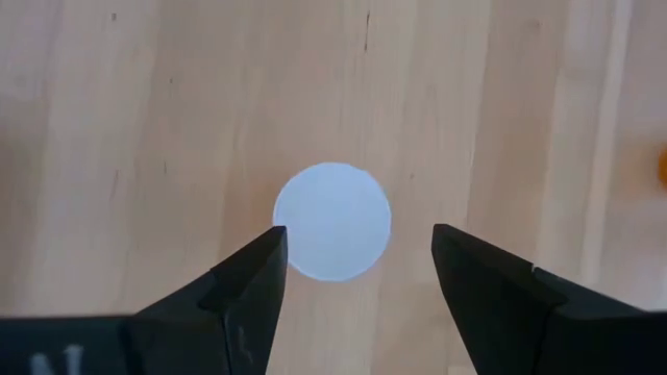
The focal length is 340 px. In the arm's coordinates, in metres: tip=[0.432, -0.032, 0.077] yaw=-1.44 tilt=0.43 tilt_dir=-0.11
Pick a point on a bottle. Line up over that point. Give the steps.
Bottle: at (332, 221)
Going straight down, the gripper lands at: (358, 239)
Offset right in the image ~ -0.009 m
Offset up in the image ~ 0.007 m
Image right, in the arm's axes = (cos(yaw), sin(yaw)) = (cos(-1.44), sin(-1.44)) = (0.130, -0.991)
Image up, in the arm's axes = (-sin(yaw), cos(yaw)) = (0.991, 0.130)
Move = offset right * image right + offset up * image up = -0.009 * (0.130, -0.991) + 0.007 * (0.991, 0.130) = (0.006, 0.010) m
Target = tip + move = (0.432, -0.032) + (0.006, 0.010) = (0.438, -0.022) m
Distance to move = sqrt(0.006**2 + 0.010**2) = 0.012 m
Lined up already (within 0.02 m)? 0.012 < 0.02, so yes
